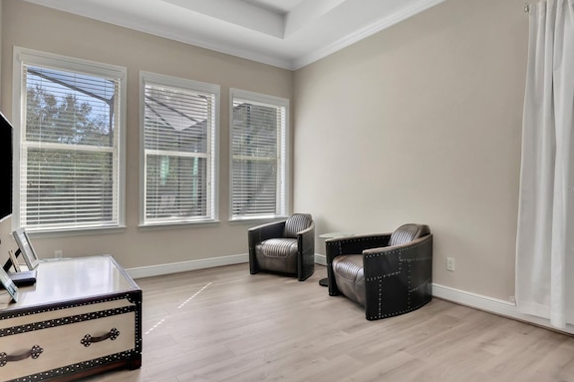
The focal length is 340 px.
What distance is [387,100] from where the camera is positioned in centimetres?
392

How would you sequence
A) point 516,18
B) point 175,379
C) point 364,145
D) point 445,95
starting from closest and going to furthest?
point 175,379
point 516,18
point 445,95
point 364,145

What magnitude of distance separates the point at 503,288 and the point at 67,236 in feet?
14.0

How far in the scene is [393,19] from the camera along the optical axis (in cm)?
380

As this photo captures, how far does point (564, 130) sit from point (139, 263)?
14.1 feet

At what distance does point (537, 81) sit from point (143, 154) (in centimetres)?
396

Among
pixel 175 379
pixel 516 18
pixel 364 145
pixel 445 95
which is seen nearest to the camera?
pixel 175 379

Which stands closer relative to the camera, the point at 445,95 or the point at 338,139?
the point at 445,95

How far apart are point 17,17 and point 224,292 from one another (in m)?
3.43

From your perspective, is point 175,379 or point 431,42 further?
point 431,42

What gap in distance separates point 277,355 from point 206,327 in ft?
2.35

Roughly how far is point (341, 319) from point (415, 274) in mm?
825

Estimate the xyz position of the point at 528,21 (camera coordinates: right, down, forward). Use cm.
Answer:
(196, -138, 276)

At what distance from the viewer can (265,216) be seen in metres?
5.14

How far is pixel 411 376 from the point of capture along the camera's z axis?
1.99 m

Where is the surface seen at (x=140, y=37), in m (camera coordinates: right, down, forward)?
(-1.75, -1.83, 4.02)

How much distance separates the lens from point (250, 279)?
13.3 ft

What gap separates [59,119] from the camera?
3566 millimetres

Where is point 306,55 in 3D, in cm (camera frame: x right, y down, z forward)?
(29, -201, 501)

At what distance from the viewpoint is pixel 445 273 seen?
11.0ft

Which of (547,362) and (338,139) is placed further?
(338,139)

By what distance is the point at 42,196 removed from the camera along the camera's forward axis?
3487 mm

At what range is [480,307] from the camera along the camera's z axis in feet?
10.1
